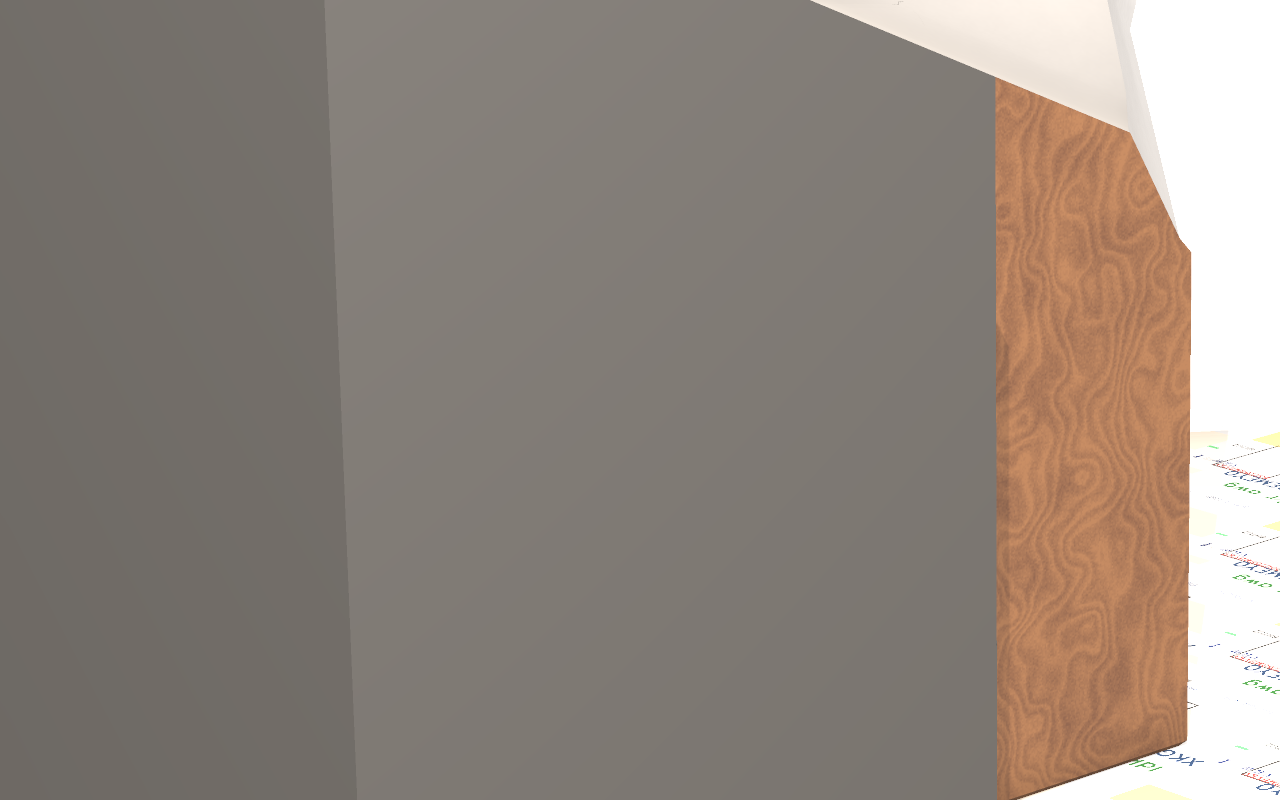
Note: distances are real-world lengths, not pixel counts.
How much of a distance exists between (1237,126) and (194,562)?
1.770 m

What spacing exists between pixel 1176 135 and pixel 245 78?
5.424ft

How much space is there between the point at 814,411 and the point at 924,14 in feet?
5.805

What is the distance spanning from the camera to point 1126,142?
3.001 meters

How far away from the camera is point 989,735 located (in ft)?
8.073

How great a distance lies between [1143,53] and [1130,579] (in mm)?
2585

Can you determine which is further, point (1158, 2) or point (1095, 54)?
point (1095, 54)

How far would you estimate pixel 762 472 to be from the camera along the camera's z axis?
7.608 feet

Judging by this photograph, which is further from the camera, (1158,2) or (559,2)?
(559,2)

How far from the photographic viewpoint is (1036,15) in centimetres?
55.6

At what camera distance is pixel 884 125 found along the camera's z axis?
2327 millimetres

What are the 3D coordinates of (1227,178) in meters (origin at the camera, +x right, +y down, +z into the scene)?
(0.065, -0.025, 0.521)

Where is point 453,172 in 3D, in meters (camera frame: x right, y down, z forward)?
(-0.086, -0.105, 2.157)

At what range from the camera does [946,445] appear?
94.42 inches

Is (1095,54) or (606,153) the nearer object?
(1095,54)

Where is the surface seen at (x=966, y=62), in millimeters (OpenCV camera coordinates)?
(40, -42, 580)

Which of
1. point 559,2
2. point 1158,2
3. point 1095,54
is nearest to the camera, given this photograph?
point 1158,2

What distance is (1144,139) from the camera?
54.5 cm

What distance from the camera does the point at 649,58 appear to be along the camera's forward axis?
87.40 inches

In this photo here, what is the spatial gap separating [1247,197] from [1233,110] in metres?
0.010

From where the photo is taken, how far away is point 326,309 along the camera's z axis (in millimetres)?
2135

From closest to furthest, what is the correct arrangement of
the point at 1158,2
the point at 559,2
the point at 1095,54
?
1. the point at 1158,2
2. the point at 1095,54
3. the point at 559,2
